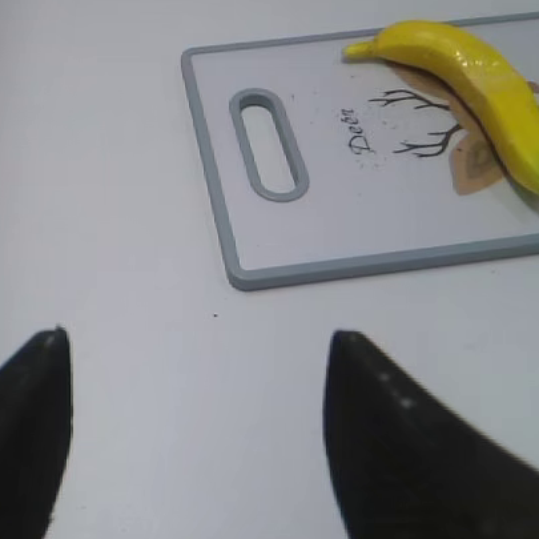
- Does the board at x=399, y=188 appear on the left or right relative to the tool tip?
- Right
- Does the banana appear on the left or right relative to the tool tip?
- Right
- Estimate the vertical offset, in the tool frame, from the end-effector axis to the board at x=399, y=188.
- Down by 3 inches
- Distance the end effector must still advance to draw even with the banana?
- 14 inches
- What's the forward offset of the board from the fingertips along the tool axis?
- 12 inches
